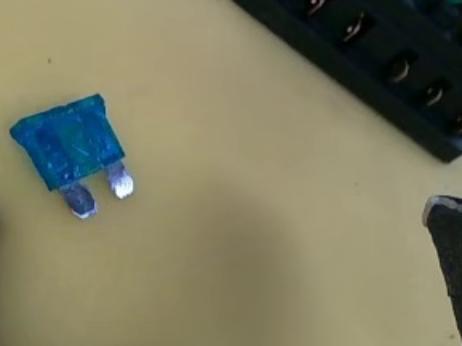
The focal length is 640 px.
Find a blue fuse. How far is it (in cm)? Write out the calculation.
Position in the image: (71, 141)
Edge pixels: (53, 108), (95, 212)
Size in pixels = √((95 - 53)² + (212 - 108)²) = 112 px
Physical size ≈ 1.9 cm
Distance = focal length × physical size / size in pixels = 640 × 1.9 / 112 = 10.9 cm
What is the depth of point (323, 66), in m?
0.195
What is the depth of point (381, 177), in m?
0.189
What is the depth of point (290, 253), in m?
0.135
